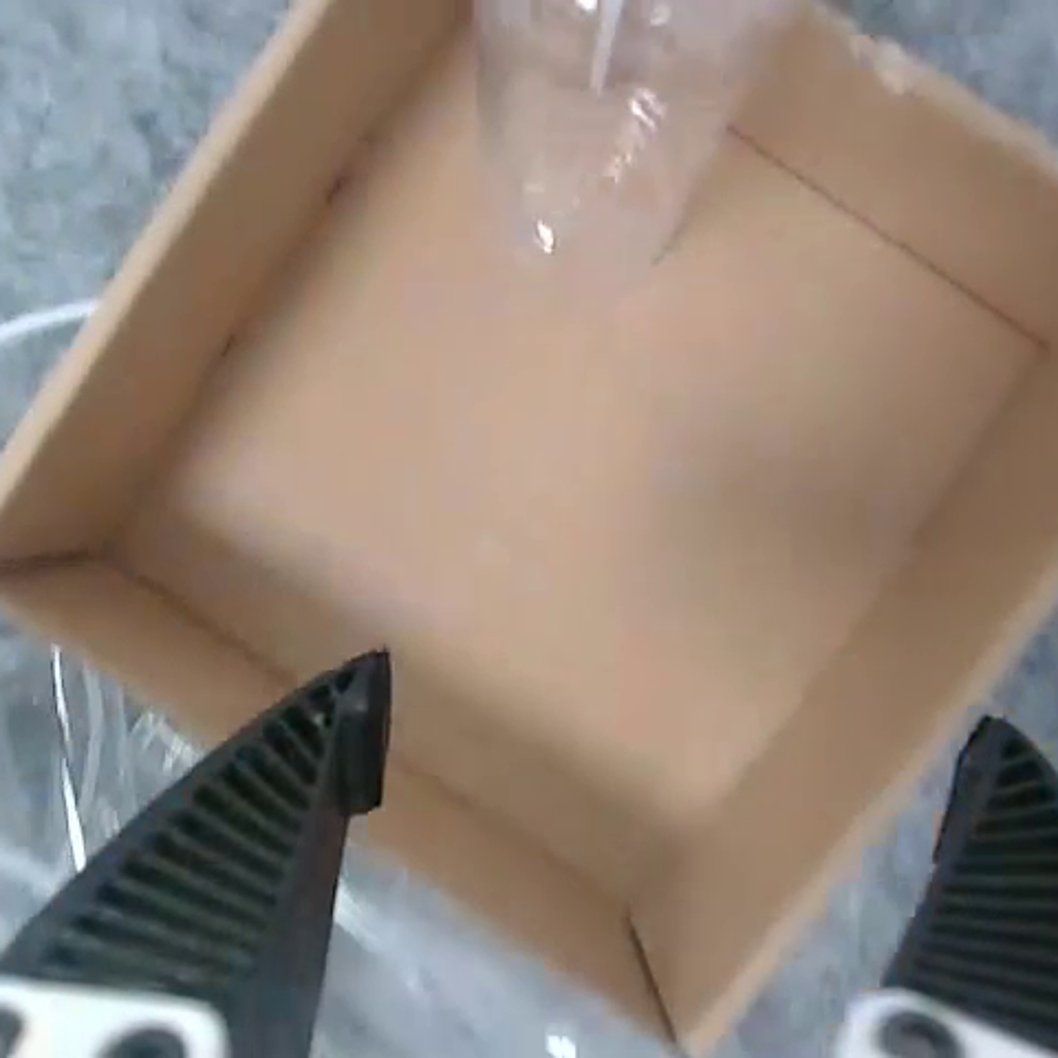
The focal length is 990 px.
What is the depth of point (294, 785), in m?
0.11
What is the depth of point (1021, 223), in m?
0.18
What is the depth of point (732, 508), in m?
0.21
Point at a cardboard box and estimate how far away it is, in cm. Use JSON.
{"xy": [697, 549], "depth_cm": 21.5}
